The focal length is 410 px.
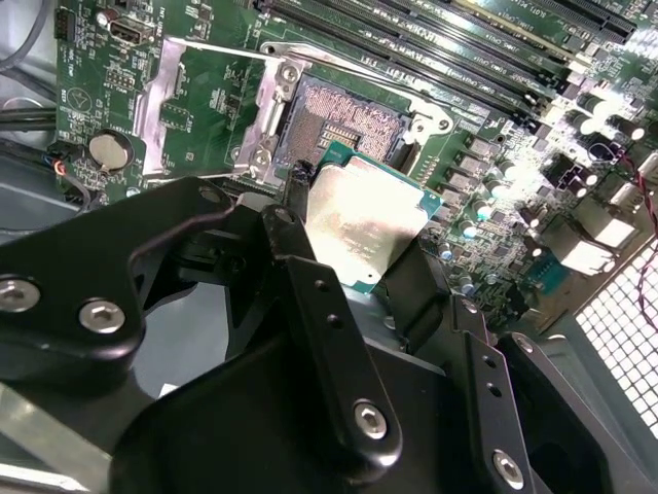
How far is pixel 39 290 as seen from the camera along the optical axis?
2.44 inches

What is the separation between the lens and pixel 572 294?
0.794ft

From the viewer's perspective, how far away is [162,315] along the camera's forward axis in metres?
0.201

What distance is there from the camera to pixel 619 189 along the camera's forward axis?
0.215 m

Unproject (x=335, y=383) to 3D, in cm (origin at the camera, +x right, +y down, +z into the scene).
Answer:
(0.1, 2.3, 6.6)

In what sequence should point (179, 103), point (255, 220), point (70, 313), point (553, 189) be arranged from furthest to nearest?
point (553, 189), point (179, 103), point (255, 220), point (70, 313)

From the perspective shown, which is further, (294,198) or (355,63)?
(355,63)

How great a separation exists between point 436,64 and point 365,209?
0.097m

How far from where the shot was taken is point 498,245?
10.00 inches

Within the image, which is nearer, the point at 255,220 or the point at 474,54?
the point at 255,220

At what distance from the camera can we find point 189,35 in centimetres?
19.0

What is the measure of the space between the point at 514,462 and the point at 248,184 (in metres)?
0.194

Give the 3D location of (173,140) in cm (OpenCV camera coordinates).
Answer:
(-8.3, -5.6, 21.9)

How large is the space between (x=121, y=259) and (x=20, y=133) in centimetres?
22.2

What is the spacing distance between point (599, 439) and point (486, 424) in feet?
0.107

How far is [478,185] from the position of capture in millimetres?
231

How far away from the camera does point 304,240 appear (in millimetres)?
106

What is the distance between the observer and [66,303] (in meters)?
0.062

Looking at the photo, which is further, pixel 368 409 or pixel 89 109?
pixel 89 109

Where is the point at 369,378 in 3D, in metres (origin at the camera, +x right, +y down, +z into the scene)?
(0.007, 0.023, 0.071)

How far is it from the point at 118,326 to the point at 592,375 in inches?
9.32

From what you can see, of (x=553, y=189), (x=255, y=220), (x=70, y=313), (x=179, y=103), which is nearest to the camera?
(x=70, y=313)
